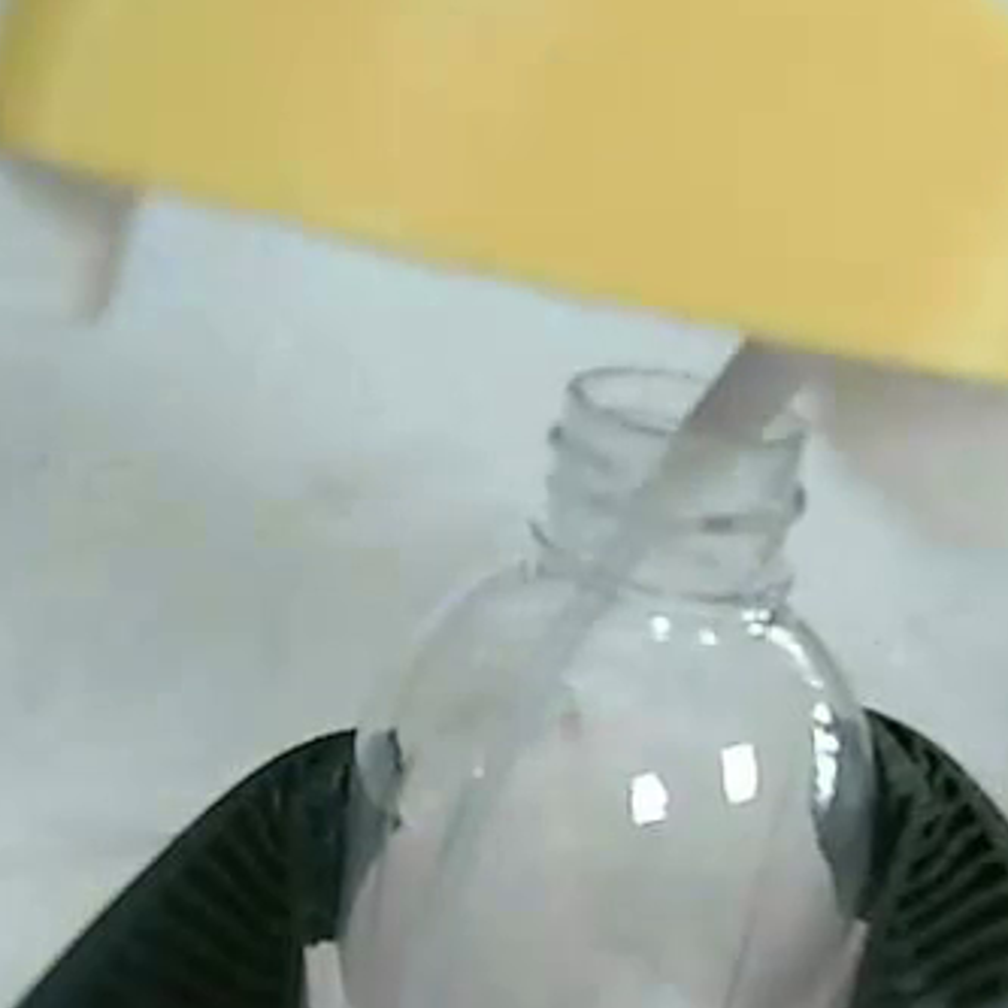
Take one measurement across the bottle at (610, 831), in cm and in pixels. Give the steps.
Actual span ≈ 4.5 cm
Opposite edges: (351, 809), (867, 854)
Apparent span = √((867 - 351)² + (854 - 809)²) = 518 px
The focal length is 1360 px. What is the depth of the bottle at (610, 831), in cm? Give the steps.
Distance = focal length · actual span / apparent span = 1360 · 4.5 / 518 = 11.8 cm
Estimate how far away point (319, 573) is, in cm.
30.3
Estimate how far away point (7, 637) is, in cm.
26.9
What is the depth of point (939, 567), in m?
0.351
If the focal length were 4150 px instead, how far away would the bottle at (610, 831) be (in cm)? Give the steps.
Distance = focal length · actual span / apparent span = 4150 · 4.5 / 518 = 36.1 cm
